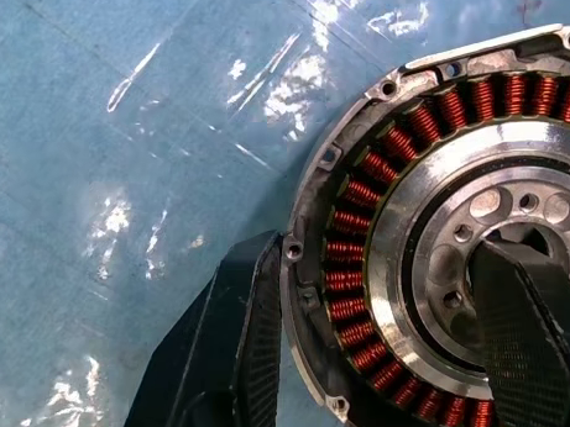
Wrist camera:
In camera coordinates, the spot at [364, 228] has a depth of 10 centimetres.
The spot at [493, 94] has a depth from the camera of 10 centimetres.
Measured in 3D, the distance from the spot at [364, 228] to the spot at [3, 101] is 8 centimetres.
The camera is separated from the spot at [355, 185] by 10 centimetres.
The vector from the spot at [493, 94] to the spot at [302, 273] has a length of 6 centimetres.
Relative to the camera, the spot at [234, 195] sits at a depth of 12 centimetres.
